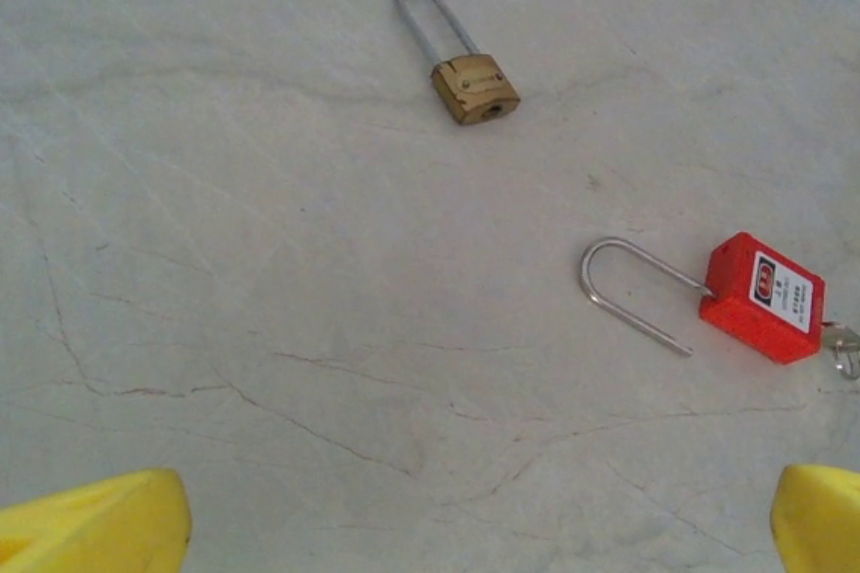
> Taking the brass padlock located at (474,83) as reference, does the red padlock located at (762,297) lie to the right or left of it in the picture?
Right.
> quick one: in the image, would the brass padlock located at (474,83) go down or up to get to the red padlock located at (762,297)?
Down.
> i want the brass padlock located at (474,83) where the small key located at (845,352) is. how far left/right, up/down and forward/back in camera terms?
0.17 metres right, 0.11 metres down and 0.03 metres forward.
